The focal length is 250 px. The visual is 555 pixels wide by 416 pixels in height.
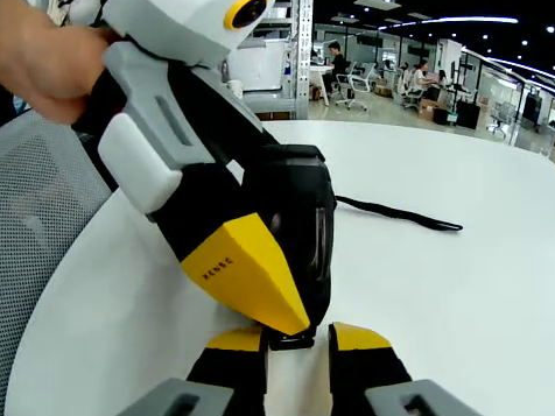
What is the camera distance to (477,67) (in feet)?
11.648

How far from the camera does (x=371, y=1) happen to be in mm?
3705

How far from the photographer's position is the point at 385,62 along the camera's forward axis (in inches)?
184.57

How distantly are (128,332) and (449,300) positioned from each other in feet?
0.721

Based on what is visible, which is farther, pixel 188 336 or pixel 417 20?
pixel 417 20

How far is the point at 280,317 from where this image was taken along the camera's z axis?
0.255 feet

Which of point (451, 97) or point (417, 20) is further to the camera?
point (417, 20)

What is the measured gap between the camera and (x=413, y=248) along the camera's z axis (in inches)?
7.12

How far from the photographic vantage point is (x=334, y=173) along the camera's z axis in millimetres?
293

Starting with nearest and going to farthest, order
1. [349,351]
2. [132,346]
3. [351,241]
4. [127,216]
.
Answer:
[349,351] → [132,346] → [351,241] → [127,216]

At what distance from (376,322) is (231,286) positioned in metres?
0.106

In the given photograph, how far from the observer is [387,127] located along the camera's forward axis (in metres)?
0.474

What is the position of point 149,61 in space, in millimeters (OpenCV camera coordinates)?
(-55, -60, 79)

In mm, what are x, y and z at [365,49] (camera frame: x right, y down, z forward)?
(1989, -3791, 4712)

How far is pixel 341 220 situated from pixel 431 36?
6.724 m

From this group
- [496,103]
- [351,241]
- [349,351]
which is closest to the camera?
[349,351]

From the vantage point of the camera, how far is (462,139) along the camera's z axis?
1.487ft

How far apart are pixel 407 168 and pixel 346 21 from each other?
6.312 metres

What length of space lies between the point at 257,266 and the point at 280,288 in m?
0.012

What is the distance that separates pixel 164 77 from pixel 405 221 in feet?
0.722

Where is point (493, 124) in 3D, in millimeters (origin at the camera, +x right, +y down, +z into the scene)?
(4501, -1819, 3486)

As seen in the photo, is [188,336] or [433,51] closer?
[188,336]

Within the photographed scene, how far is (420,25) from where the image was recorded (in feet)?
13.165
